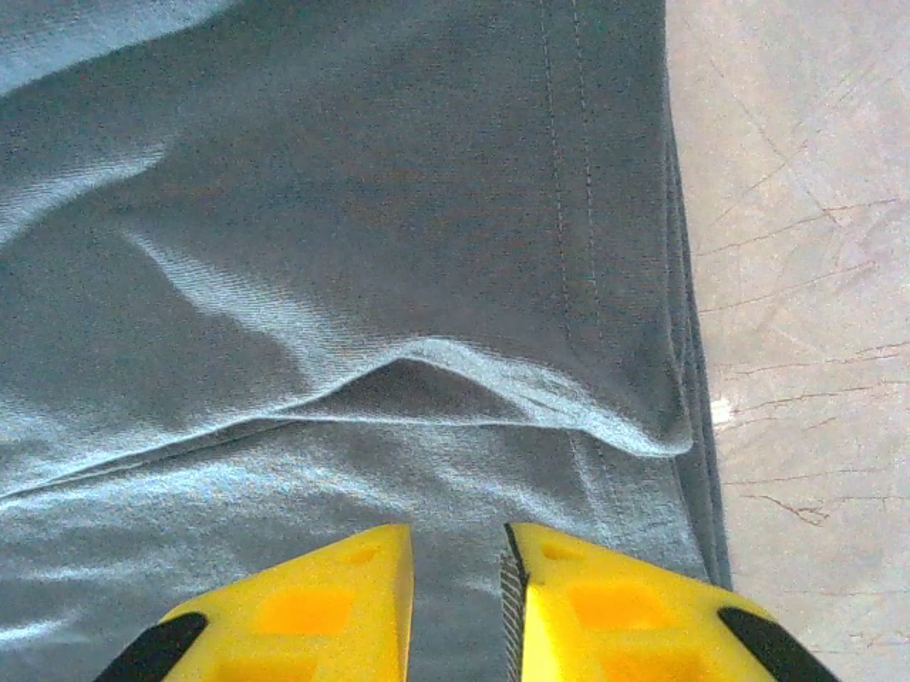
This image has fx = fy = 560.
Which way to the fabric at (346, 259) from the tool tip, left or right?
left
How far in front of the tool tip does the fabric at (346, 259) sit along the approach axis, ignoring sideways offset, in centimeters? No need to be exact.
5
